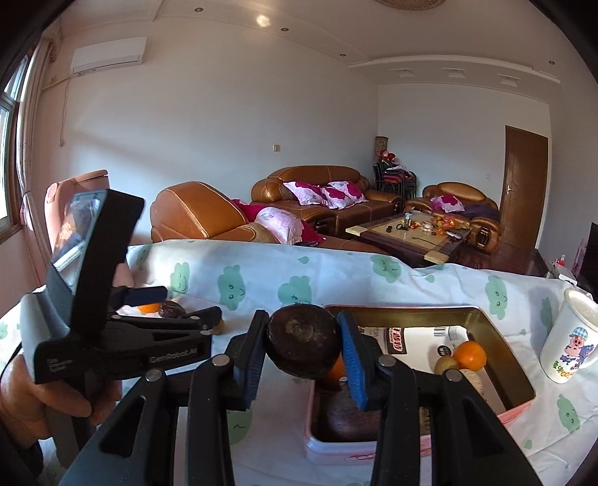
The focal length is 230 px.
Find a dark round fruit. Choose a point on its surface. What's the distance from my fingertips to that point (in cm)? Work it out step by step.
Where the fingertips would meet: pixel (303, 320), depth ~ 12.9 cm
Dark round fruit: pixel (302, 341), depth ~ 9.9 cm
Forward = object depth - fingertip depth = 9.9 - 12.9 = -3.0 cm
Right of the fingertips ~ -0.1 cm
Down from the fingertips ~ 0.2 cm
Total distance = sqrt(forward**2 + right**2 + down**2) = sqrt((-3.0)**2 + (-0.1)**2 + 0.2**2) = 3.0 cm
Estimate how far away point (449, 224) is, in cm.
175.3
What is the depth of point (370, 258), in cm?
30.2
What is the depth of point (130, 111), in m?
1.382
